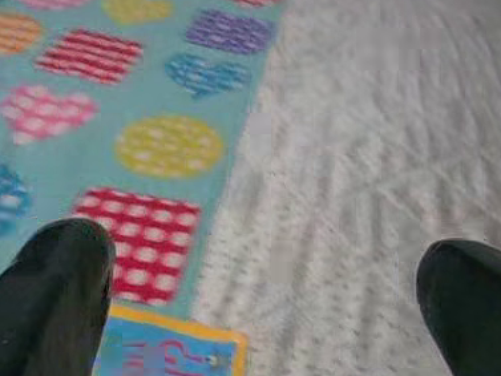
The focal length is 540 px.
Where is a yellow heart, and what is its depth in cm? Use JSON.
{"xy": [126, 7], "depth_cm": 92.6}
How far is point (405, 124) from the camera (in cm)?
76.5
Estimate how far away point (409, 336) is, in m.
0.50
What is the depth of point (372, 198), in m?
0.64
